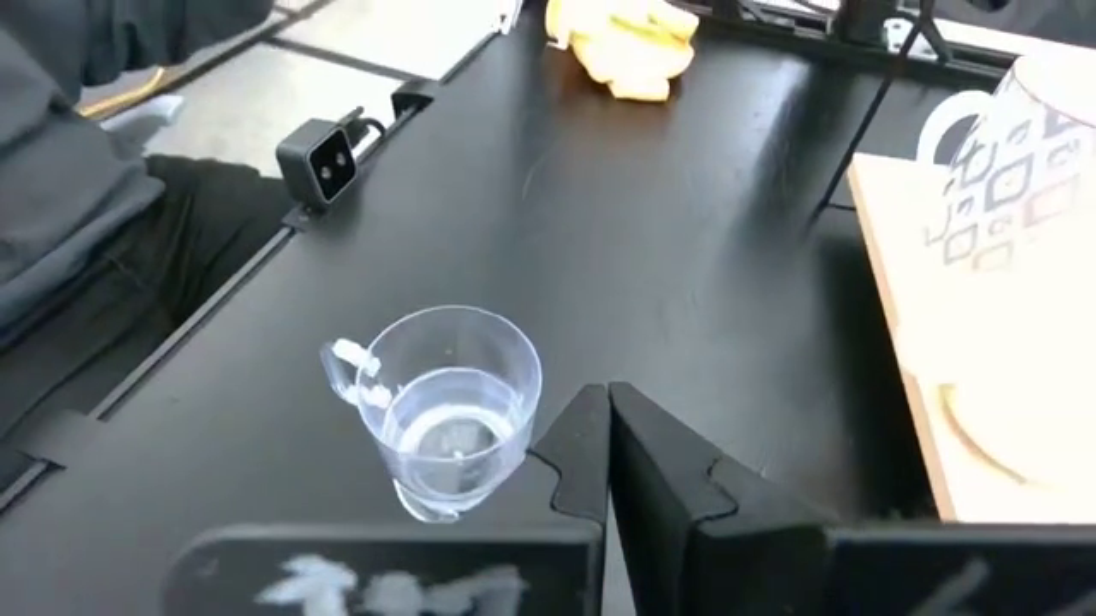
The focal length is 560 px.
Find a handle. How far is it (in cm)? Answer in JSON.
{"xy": [964, 105], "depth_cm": 27.4}
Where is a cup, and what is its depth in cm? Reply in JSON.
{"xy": [995, 341], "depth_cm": 24.0}
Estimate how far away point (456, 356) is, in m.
0.245
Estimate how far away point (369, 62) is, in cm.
201.8
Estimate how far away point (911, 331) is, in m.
0.295
